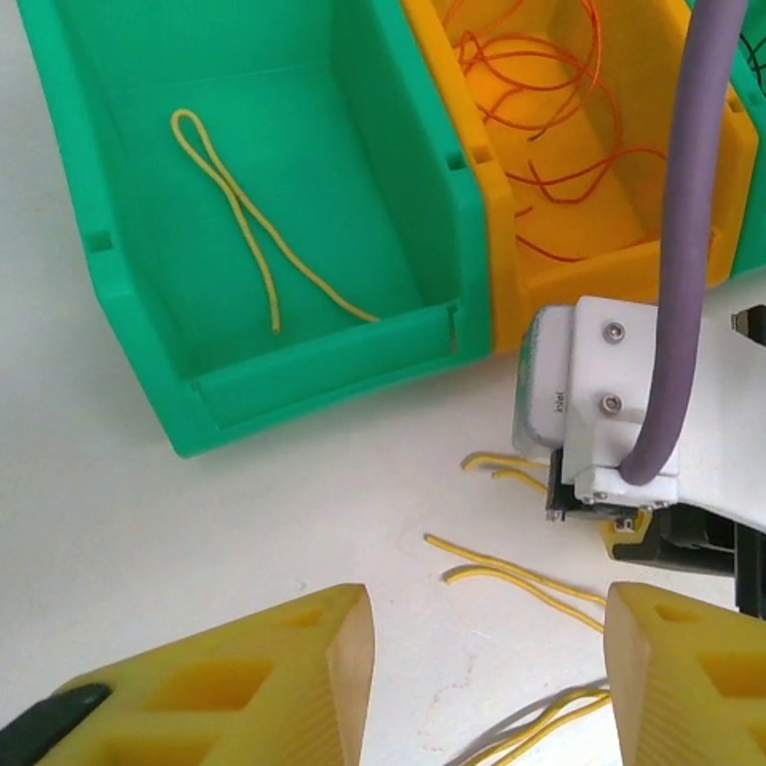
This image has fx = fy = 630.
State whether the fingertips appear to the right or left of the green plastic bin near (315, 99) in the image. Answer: right
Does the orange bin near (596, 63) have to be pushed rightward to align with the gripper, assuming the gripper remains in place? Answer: no
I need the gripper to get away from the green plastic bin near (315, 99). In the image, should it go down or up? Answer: down
